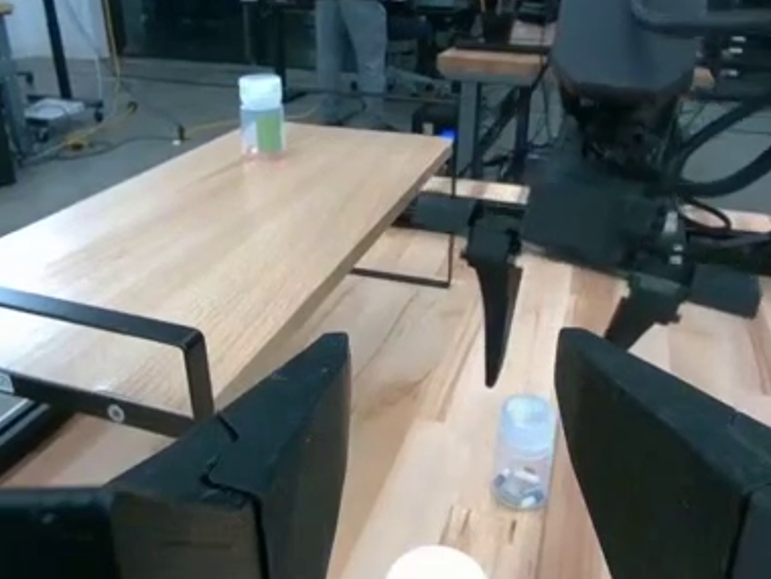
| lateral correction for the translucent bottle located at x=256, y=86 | left |
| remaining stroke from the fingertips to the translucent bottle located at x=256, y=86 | 0.42 m |
